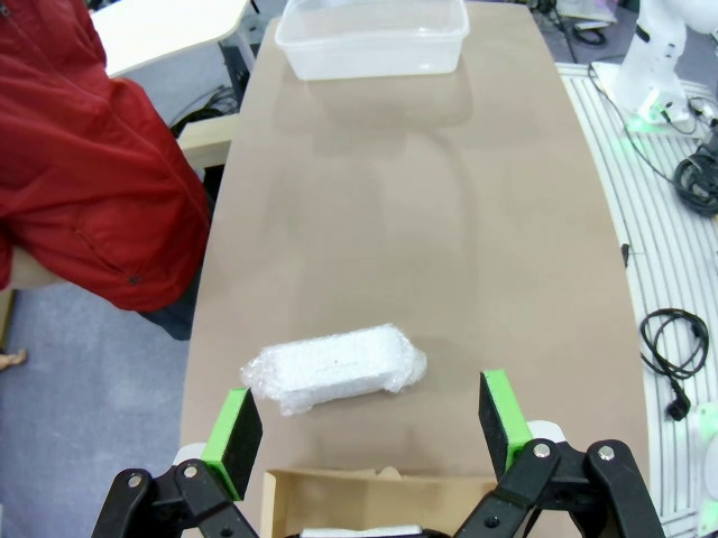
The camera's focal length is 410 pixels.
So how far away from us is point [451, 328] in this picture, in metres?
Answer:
About 0.486 m
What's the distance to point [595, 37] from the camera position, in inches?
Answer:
About 77.4 in
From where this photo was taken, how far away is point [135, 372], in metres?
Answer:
About 1.493 m
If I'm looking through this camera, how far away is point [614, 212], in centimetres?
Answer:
About 66.4 cm
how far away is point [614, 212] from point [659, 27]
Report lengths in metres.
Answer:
About 0.397 m
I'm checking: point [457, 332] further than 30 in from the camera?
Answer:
No
